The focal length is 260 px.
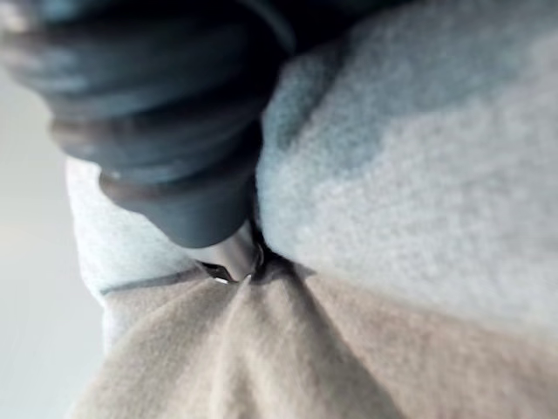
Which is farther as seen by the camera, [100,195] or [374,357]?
[100,195]

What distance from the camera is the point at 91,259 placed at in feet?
0.333

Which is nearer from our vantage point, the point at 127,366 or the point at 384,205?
the point at 384,205

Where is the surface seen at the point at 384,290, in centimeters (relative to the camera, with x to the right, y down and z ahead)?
(2.7, 1.7, 6.3)

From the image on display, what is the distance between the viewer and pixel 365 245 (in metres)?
0.060

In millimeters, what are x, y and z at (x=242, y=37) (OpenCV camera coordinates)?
(-5, -34, 49)

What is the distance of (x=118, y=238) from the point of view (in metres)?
0.094

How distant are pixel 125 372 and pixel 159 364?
0.012m

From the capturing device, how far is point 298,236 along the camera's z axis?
70 millimetres

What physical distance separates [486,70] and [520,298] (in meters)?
0.038

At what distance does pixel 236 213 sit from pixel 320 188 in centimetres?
2.3

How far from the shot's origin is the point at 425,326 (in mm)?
60

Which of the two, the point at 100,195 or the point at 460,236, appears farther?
the point at 100,195

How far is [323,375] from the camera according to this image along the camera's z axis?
0.197ft

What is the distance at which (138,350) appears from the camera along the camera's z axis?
8.4 cm

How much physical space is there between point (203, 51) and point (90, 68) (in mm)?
18

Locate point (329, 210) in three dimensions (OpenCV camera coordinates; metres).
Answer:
(0.014, -0.002, 0.063)

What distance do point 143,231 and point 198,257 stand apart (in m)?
0.025

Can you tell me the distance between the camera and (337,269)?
6.9 cm

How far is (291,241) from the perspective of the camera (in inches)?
2.83

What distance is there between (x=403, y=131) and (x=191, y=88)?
0.040 metres
